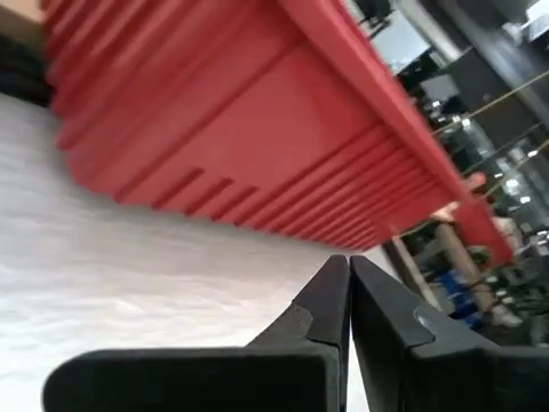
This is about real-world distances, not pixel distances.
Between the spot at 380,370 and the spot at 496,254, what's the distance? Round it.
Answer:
240 cm
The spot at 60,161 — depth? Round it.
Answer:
31 cm
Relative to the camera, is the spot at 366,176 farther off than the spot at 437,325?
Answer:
yes
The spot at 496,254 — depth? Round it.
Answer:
207 cm
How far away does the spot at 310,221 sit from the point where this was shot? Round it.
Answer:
45 cm
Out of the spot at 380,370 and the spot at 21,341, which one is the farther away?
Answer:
the spot at 21,341
